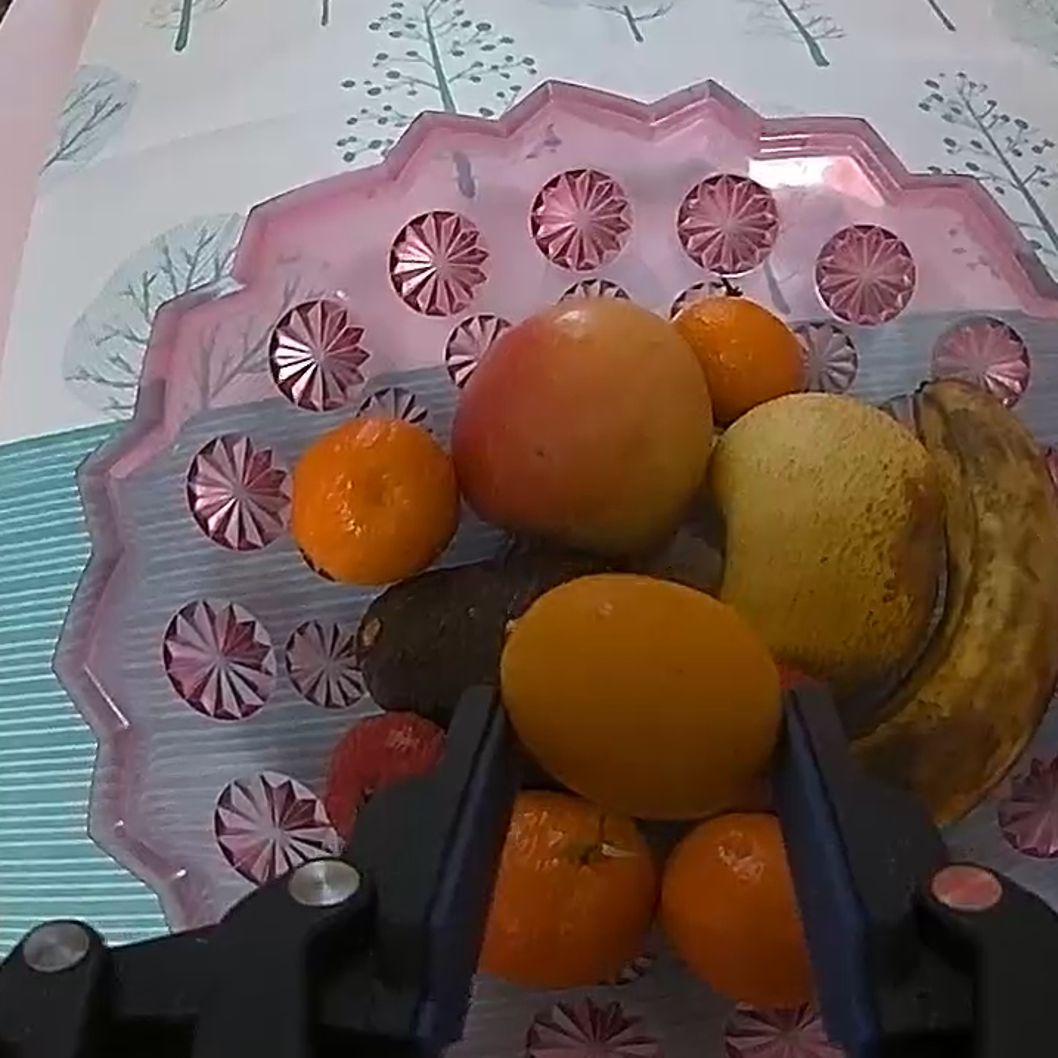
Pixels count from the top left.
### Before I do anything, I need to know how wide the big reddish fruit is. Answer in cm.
~6.0 cm

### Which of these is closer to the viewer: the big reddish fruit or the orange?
the orange

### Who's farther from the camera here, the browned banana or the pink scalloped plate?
the pink scalloped plate

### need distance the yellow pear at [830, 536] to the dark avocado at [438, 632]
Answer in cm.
~8.8 cm

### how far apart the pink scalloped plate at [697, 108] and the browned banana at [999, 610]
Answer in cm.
~15.9 cm

